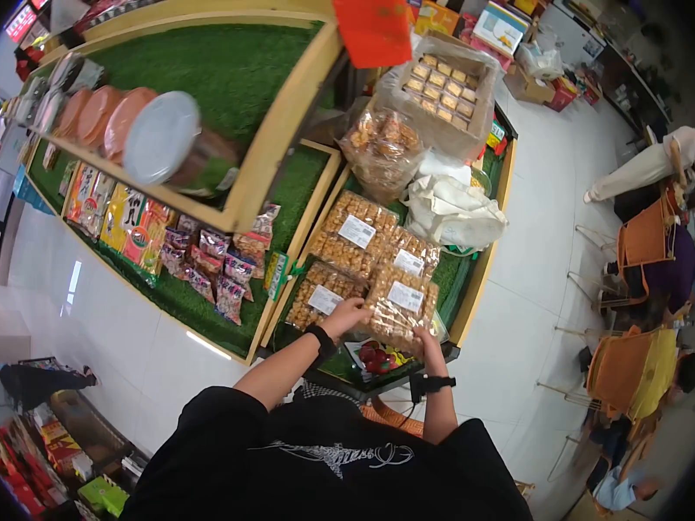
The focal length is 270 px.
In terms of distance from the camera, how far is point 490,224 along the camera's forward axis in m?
0.653

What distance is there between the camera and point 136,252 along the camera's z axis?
0.668 meters

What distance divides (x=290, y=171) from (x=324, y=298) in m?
0.354

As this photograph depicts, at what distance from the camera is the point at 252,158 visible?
271 mm

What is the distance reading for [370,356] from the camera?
70.2 centimetres

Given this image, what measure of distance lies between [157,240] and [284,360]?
0.612 meters

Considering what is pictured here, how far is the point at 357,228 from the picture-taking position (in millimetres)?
685

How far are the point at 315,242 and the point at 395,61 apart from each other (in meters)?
0.484

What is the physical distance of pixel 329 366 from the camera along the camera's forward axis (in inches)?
28.35

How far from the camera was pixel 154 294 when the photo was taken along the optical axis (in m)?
0.669

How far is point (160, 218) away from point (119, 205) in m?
0.229

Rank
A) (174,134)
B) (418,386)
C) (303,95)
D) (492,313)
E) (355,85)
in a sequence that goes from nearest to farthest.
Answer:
(174,134) < (303,95) < (355,85) < (418,386) < (492,313)

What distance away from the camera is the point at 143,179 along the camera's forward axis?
17.5 centimetres

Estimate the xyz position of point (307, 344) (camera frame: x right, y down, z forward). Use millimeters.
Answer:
(-66, 140, 427)

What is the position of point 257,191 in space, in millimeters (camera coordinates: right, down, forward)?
(-112, -85, 309)

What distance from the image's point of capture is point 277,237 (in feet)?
2.271

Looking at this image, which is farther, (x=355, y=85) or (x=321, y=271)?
(x=321, y=271)

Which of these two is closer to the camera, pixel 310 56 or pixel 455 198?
pixel 310 56

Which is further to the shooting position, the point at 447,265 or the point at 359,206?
the point at 447,265

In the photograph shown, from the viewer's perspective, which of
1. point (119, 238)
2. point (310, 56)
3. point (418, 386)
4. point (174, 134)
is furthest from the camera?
point (119, 238)

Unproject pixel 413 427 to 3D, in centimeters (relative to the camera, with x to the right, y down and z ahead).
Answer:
(20.1, 50.1, 67.1)

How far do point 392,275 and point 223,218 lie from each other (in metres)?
0.464

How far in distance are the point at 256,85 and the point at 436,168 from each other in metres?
0.590
